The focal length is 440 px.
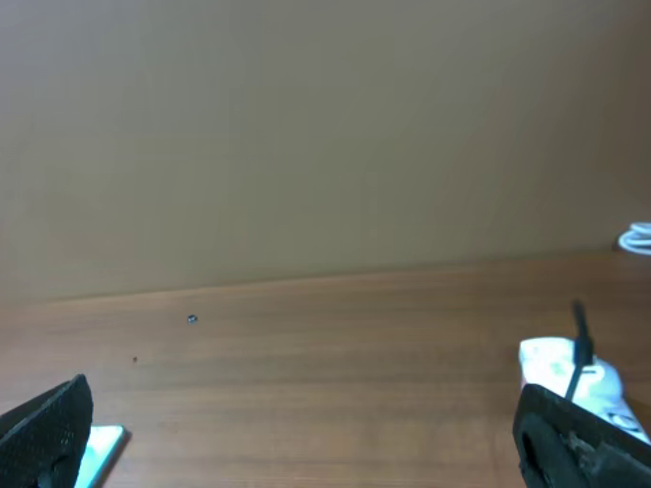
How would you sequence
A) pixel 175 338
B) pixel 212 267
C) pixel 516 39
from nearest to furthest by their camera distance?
pixel 516 39 → pixel 175 338 → pixel 212 267

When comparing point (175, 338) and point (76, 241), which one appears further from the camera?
point (76, 241)

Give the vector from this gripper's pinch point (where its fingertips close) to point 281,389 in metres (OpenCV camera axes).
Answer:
(-0.044, 0.126, 0.388)

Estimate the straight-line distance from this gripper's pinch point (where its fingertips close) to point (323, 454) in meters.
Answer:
0.343

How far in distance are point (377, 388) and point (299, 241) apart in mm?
273

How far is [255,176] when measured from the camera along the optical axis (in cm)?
62.6

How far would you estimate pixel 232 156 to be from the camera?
615 millimetres

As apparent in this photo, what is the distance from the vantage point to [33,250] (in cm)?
72.1

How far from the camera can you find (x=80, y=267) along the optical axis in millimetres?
729

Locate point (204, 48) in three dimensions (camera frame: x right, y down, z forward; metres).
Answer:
(-0.155, -0.250, 0.550)

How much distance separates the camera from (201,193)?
2.115 feet

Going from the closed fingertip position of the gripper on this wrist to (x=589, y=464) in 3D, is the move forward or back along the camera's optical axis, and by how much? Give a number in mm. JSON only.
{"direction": "back", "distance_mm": 21}

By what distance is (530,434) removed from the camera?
91mm

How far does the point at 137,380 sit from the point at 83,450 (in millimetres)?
497

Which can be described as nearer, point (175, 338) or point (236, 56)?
point (236, 56)

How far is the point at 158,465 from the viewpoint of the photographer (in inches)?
16.37

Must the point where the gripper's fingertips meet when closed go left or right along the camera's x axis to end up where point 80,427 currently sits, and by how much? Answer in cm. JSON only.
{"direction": "left", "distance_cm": 4.6}

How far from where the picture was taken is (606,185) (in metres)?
0.590

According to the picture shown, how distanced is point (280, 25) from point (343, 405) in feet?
1.464

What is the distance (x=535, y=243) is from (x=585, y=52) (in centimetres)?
25.0

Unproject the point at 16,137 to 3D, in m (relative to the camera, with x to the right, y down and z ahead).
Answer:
(-0.461, -0.159, 0.629)

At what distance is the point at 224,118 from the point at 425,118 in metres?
0.266

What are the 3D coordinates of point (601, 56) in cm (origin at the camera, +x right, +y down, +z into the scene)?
(31.9, -21.8, 52.1)

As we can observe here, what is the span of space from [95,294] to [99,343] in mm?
162

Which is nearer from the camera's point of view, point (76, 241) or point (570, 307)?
point (570, 307)

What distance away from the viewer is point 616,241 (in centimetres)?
62.4

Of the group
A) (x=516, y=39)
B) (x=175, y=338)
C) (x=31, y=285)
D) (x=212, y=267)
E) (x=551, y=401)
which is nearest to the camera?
(x=551, y=401)
